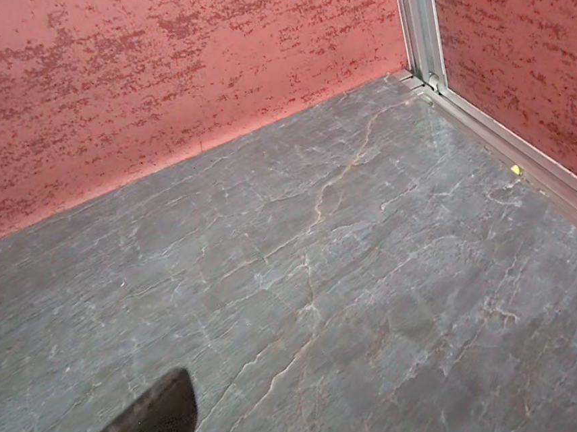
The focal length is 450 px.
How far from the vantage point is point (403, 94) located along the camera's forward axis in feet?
1.488

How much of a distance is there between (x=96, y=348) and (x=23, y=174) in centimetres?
23.7

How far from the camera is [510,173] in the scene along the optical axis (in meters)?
0.319

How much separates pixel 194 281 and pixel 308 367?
0.123 m

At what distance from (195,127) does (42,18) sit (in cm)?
15.6

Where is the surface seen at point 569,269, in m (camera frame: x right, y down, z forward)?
(0.166, 0.032, 0.248)

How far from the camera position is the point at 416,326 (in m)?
0.266

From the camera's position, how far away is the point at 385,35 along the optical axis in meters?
0.518

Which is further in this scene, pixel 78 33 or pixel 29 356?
pixel 78 33

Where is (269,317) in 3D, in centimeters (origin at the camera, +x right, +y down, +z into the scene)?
(-0.7, 5.8, 31.5)

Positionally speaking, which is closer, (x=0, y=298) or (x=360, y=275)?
(x=360, y=275)

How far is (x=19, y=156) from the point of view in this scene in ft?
1.655

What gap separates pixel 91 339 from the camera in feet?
1.188

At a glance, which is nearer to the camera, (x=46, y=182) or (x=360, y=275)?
(x=360, y=275)

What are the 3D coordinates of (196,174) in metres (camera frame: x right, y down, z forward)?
(-0.082, -0.041, 0.478)

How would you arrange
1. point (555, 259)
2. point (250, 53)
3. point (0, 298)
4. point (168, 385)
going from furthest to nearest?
1. point (250, 53)
2. point (0, 298)
3. point (555, 259)
4. point (168, 385)

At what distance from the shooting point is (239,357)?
0.991 feet

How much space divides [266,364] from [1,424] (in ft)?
0.519

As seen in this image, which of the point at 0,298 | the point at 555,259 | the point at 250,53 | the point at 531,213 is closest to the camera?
the point at 555,259

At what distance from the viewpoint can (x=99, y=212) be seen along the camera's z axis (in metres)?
0.481

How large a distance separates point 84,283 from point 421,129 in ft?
0.959

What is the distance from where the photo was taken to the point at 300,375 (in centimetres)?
27.7

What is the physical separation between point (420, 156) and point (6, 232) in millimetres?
403
